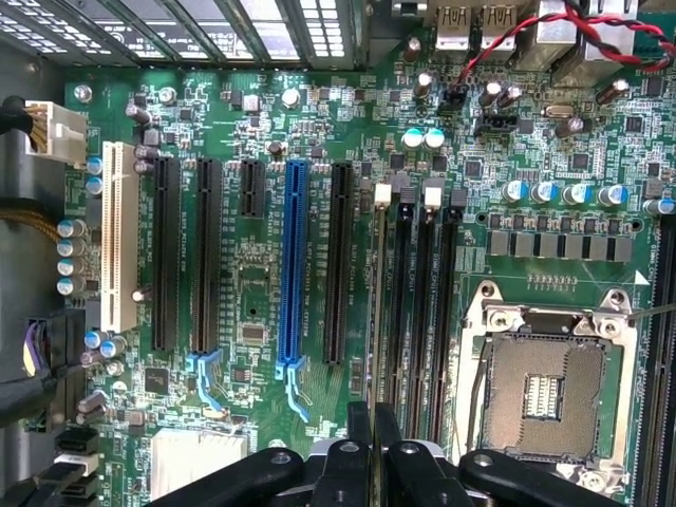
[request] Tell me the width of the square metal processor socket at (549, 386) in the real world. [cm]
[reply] It's about 5.0cm across.
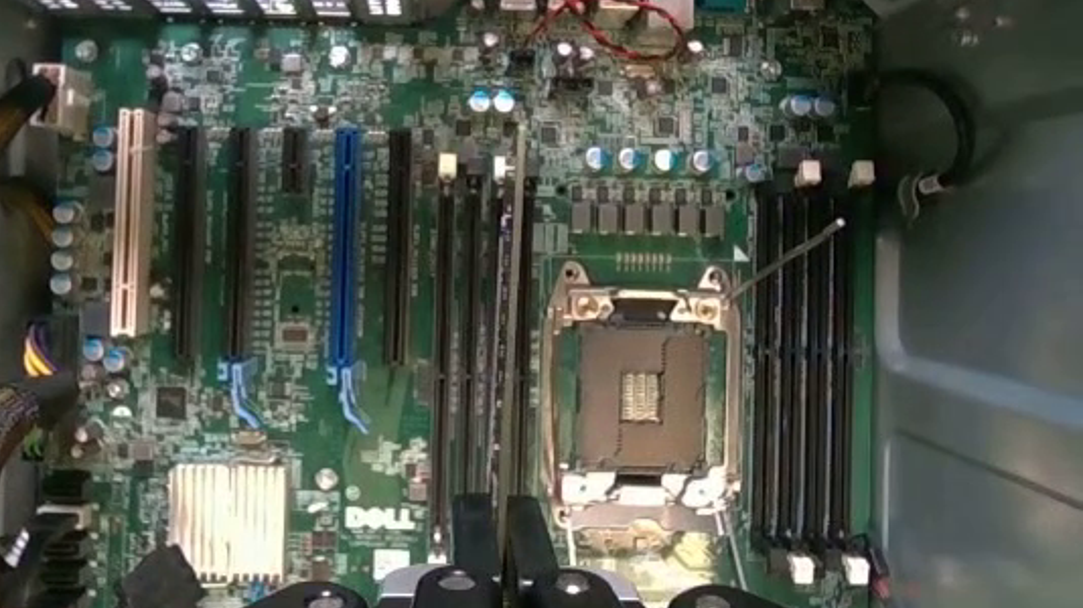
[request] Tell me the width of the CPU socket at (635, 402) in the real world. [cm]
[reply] It's about 7.8cm across.
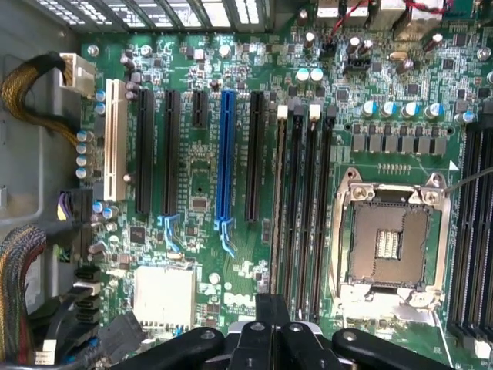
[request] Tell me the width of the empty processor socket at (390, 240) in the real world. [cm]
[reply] It's about 4.8cm across.
